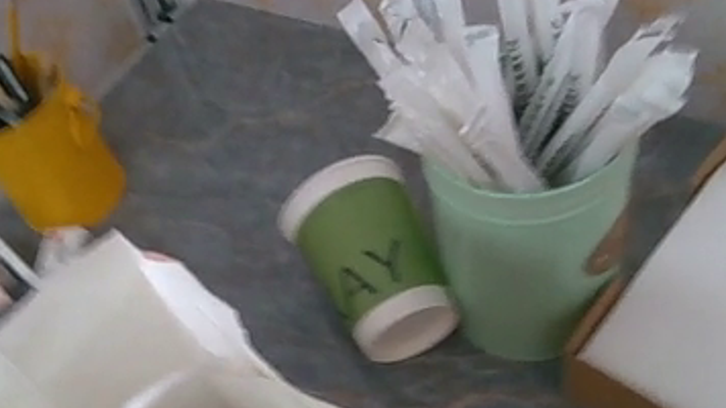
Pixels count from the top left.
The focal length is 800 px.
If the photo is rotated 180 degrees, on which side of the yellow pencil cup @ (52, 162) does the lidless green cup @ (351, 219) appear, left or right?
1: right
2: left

2

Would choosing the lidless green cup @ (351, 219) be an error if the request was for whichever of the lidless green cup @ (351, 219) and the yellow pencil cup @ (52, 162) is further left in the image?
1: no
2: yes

2

